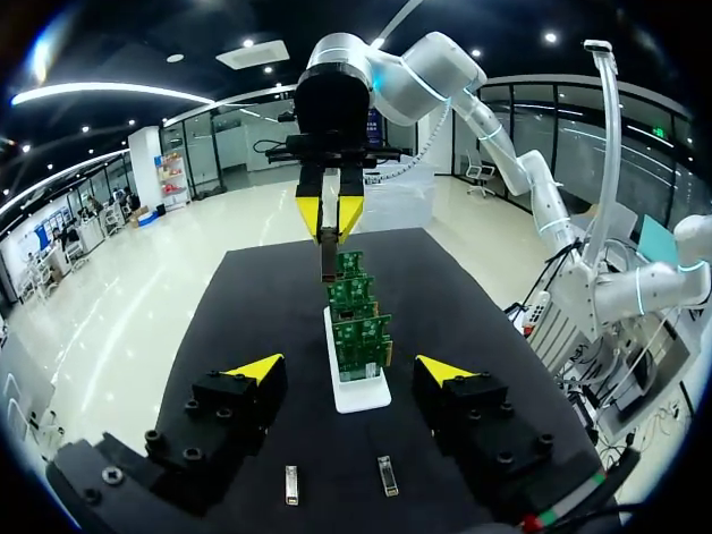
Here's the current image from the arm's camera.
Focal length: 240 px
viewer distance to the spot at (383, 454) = 23 centimeters
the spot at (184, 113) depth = 372 centimeters
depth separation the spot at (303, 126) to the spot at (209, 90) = 302 centimeters
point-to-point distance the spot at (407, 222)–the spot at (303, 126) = 254 centimeters
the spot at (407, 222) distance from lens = 263 centimeters
